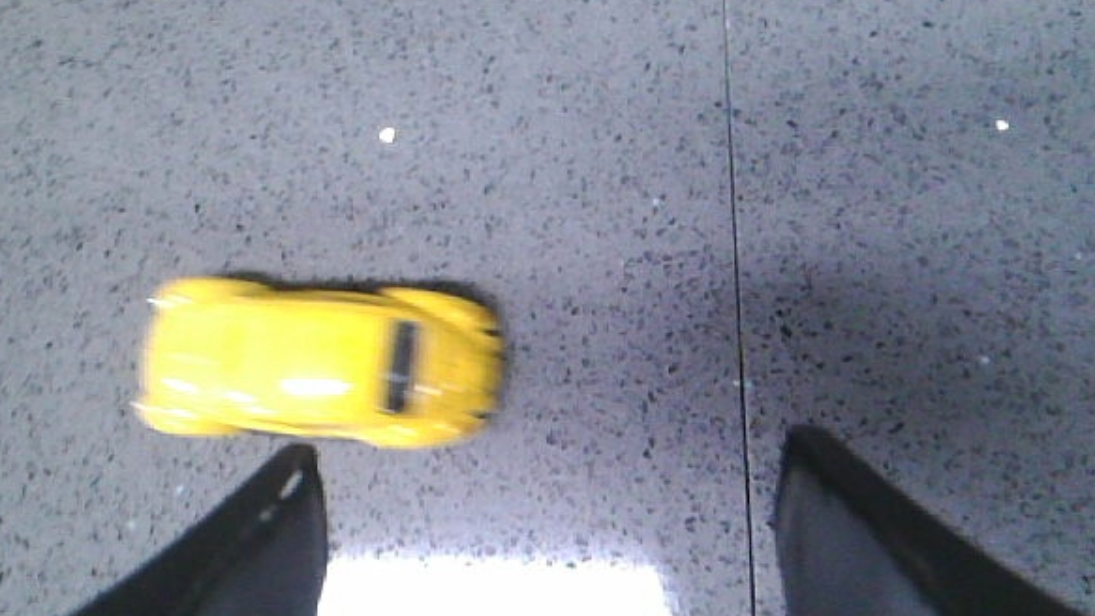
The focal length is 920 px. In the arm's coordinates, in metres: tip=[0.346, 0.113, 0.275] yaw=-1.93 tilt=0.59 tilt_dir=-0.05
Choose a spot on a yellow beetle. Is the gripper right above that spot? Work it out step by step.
Yellow beetle: pixel (395, 367)
Where the gripper would land: (680, 467)
Error right in the picture ≈ -0.075 m
Error up in the picture ≈ 0.029 m
Picture right, in the arm's axes = (cos(yaw), sin(yaw)) = (cos(-1.93), sin(-1.93)) = (-0.352, -0.936)
Picture up, in the arm's axes = (-sin(yaw), cos(yaw)) = (0.936, -0.352)
Move = error right * picture right + error up * picture up = -0.075 * (-0.352, -0.936) + 0.029 * (0.936, -0.352) = (0.054, 0.060) m
Goal = tip + move = (0.346, 0.113) + (0.054, 0.060) = (0.400, 0.173) m
Length of the move = sqrt(0.054^2 + 0.060^2) = 0.081 m
Lined up (within 0.02 m)? 0.081 >= 0.02, so no
